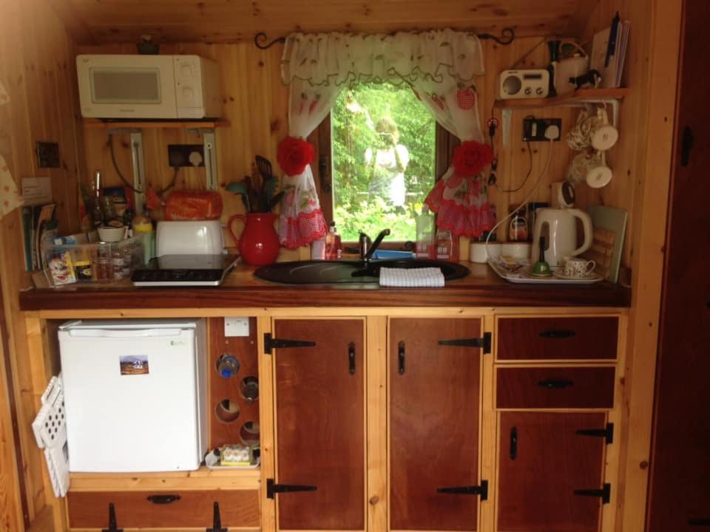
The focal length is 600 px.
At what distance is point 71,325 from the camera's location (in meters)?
2.09

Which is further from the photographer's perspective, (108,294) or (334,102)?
(334,102)

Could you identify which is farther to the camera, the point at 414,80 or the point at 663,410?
the point at 414,80

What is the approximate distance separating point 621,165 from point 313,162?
1.22m

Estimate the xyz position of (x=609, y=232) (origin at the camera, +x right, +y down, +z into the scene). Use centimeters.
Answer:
(90, -12, 210)

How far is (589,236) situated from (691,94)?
0.58 m

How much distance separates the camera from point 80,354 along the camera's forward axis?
2057mm

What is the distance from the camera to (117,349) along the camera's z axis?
2055 millimetres

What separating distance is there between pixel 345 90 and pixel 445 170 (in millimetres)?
547

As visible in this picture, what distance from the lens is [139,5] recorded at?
226 cm

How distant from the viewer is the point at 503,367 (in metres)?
2.04

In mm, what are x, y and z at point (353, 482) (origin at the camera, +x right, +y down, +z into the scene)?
(-4, 775, 2137)

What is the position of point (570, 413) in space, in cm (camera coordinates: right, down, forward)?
(75, 51, 206)

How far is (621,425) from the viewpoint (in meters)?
2.05

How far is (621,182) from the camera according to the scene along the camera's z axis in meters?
2.05

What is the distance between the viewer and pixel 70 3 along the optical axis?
2.26 m

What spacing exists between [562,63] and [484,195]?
58 centimetres

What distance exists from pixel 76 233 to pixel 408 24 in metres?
1.59

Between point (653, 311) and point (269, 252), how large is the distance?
144 cm

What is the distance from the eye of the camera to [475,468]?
2.11 metres

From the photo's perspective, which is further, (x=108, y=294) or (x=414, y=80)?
(x=414, y=80)
